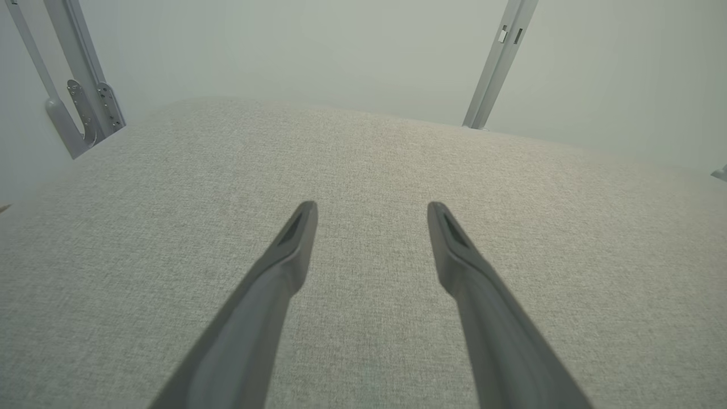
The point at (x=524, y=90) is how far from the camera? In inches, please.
It's 29.6 in away.
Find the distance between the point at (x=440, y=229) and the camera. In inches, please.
3.5 in or so.
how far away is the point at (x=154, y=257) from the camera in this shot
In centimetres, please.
Somewhere near 19.1 cm.
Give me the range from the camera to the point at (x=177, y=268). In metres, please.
0.186 m from the camera.
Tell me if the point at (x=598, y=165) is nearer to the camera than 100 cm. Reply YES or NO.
YES
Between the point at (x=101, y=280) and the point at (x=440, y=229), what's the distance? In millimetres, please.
I'd say 221 mm.
